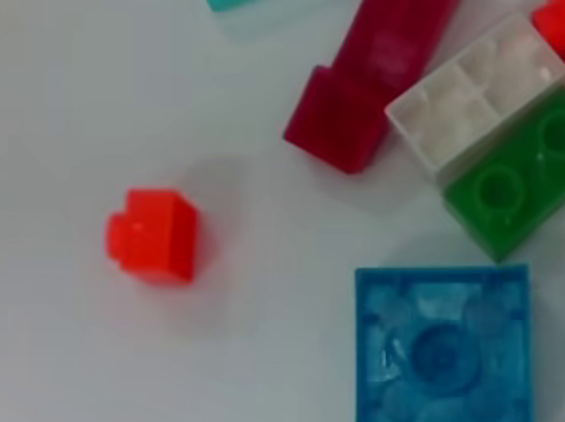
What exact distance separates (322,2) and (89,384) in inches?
3.47

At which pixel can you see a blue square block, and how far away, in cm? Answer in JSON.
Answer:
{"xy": [446, 353], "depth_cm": 20.7}

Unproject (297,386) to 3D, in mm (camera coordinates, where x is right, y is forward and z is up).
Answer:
(3, 220, -33)

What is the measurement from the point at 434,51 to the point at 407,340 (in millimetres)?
60

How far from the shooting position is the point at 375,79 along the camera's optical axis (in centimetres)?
22.3

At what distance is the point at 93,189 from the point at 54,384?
0.039 meters

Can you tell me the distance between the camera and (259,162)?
0.232 meters

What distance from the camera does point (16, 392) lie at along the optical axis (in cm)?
23.0

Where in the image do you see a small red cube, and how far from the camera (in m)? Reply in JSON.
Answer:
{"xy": [151, 234], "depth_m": 0.217}

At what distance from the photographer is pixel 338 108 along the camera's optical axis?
223mm

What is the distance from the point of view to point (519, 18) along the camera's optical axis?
218mm

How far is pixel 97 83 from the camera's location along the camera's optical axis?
0.795 feet

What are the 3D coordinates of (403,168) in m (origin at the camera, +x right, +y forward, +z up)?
(0.024, 0.226, 0.008)

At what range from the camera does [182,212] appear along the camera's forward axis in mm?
223

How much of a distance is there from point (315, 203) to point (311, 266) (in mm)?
13

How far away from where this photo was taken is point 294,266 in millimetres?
226
